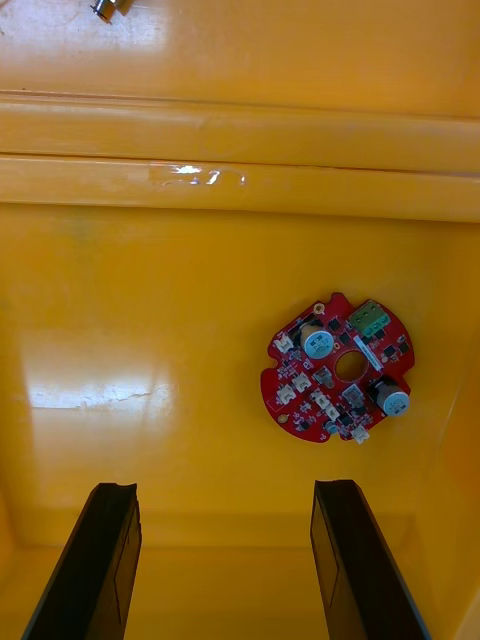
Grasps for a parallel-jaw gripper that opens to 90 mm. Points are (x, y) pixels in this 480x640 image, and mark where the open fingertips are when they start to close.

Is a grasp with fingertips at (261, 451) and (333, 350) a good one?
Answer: No

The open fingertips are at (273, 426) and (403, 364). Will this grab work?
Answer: Yes

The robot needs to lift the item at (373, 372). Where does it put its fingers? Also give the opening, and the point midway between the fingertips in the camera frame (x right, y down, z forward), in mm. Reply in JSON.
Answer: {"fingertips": [[268, 419], [410, 362]], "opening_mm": 90, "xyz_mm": [64, 49, 234]}

